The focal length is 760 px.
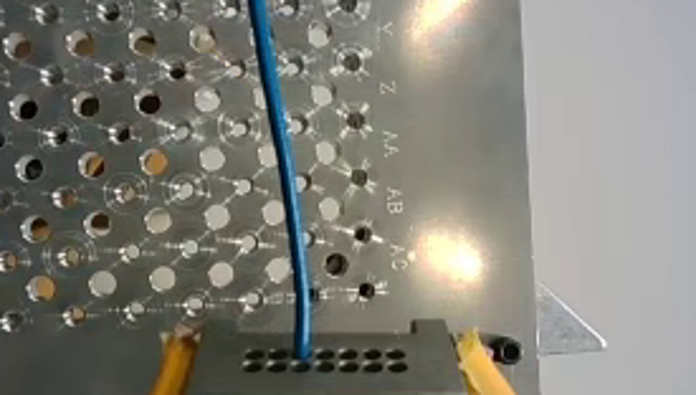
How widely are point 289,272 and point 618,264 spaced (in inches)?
5.34

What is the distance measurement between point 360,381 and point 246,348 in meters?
0.019

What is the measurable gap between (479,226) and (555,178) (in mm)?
47

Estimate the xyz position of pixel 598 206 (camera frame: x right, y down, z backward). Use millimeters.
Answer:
(98, 4, -307)

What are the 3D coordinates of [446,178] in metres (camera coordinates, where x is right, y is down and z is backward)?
(0.035, -0.007, -0.274)

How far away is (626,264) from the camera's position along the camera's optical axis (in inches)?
12.18

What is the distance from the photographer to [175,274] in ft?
0.843

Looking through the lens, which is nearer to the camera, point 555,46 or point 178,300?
point 178,300

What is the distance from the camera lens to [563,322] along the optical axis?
0.974 ft

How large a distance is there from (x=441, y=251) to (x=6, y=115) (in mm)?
155

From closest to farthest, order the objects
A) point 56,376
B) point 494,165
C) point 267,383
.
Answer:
point 267,383
point 56,376
point 494,165

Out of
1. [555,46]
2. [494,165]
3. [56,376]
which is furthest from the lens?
[555,46]

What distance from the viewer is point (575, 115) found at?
1.000ft

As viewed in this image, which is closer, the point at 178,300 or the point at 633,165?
the point at 178,300

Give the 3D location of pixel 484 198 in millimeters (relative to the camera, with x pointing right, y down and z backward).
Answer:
(49, 1, -276)

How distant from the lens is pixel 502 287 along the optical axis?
10.88 inches

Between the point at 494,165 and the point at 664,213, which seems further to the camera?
the point at 664,213

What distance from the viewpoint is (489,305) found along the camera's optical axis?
275 mm

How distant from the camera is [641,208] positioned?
0.310 m

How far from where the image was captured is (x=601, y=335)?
1.005ft

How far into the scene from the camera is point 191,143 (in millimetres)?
259

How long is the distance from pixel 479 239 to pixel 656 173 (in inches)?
3.40

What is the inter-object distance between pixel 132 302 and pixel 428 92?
0.414ft
